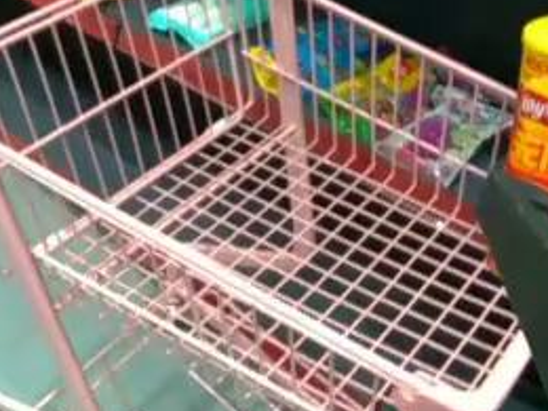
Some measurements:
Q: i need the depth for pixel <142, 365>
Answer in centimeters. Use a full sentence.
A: From where the picture was taken, pixel <142, 365> is about 112.6 cm away.
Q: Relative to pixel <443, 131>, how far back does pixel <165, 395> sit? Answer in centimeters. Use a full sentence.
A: Pixel <165, 395> is farther from the camera than pixel <443, 131> by 23.7 cm.
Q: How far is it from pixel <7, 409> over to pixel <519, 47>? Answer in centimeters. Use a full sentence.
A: The distance of pixel <7, 409> from pixel <519, 47> is about 83.7 cm.
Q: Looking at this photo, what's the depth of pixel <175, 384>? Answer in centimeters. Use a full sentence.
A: From the lens, pixel <175, 384> is about 110.6 cm away.
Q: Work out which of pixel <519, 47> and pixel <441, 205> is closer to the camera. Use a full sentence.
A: Comparing how far pixel <519, 47> and pixel <441, 205> are from the camera, the nearer is pixel <441, 205>.
